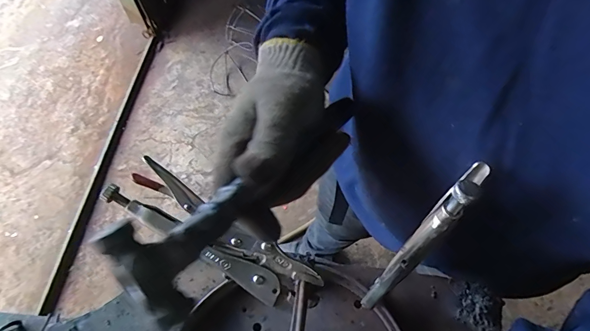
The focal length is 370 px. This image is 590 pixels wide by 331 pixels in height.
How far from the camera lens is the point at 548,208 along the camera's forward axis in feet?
0.758

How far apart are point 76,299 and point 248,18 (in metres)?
1.312

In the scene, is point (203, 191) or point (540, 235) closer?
point (540, 235)

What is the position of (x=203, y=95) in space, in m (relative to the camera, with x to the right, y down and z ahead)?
(-0.389, -0.299, 1.567)

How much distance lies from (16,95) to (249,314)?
1930 mm

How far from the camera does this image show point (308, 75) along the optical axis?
26.2cm

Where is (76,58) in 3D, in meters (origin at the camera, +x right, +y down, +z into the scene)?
(-1.026, -0.503, 1.728)

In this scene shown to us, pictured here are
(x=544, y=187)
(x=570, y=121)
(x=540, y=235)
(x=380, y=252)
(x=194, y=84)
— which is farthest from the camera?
(x=194, y=84)

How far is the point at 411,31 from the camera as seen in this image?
0.218 m

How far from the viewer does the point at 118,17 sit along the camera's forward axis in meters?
1.822

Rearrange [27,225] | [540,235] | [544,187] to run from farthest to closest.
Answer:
[27,225] > [540,235] > [544,187]

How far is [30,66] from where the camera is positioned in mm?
1794

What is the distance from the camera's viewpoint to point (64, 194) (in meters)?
1.381

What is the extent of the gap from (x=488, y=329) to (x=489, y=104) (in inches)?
9.03

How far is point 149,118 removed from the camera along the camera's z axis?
1496mm

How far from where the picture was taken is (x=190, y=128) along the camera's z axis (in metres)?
1.470

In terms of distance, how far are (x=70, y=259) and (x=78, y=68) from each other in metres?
0.916

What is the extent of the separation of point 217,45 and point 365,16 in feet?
5.147

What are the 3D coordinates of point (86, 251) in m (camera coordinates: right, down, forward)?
(-0.700, 0.289, 1.238)

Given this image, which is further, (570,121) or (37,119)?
(37,119)

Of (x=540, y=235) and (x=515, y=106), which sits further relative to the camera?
(x=540, y=235)

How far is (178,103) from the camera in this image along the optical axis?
1.536 meters

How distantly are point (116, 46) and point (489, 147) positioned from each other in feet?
6.003
